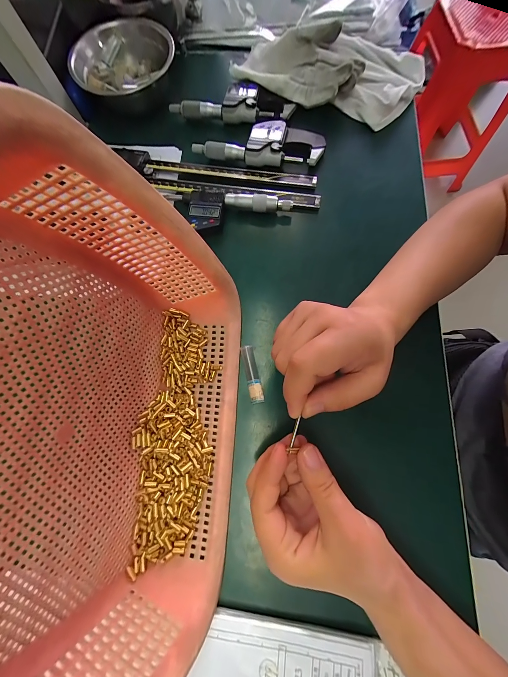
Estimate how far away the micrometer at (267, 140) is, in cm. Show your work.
Endpoints: (192, 144), (325, 144)
Physical size ≈ 16.0 cm
Size in pixels = 325 - 192 = 133 px
Focal length ≈ 260 px
Depth = focal length × physical size / size in pixels = 260 × 16.0 / 133 = 31.3 cm
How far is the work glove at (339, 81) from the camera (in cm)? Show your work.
Endpoints: (258, 43), (406, 108)
Physical size ≈ 19.2 cm
Size in pixels = √((406 - 258)² + (108 - 43)²) = 162 px
Depth = focal length × physical size / size in pixels = 260 × 19.2 / 162 = 30.8 cm
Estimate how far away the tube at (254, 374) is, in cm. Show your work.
Endpoints: (245, 345), (258, 403)
Physical size ≈ 5.7 cm
Size in pixels = √((258 - 245)² + (403 - 345)²) = 59 px
Depth = focal length × physical size / size in pixels = 260 × 5.7 / 59 = 25.1 cm
